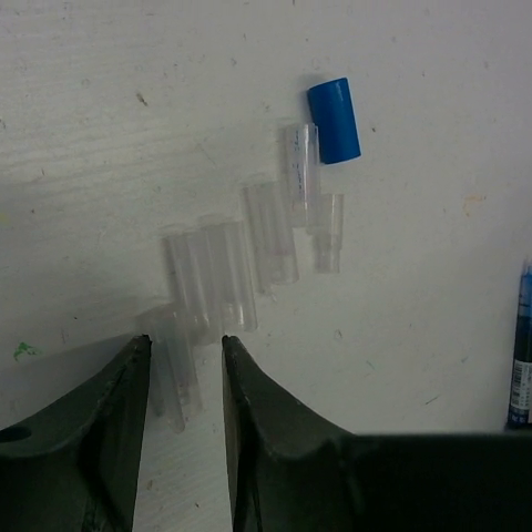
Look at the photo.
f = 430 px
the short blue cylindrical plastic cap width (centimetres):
1.5
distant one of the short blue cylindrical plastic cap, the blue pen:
blue pen
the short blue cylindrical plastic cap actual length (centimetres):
3.1
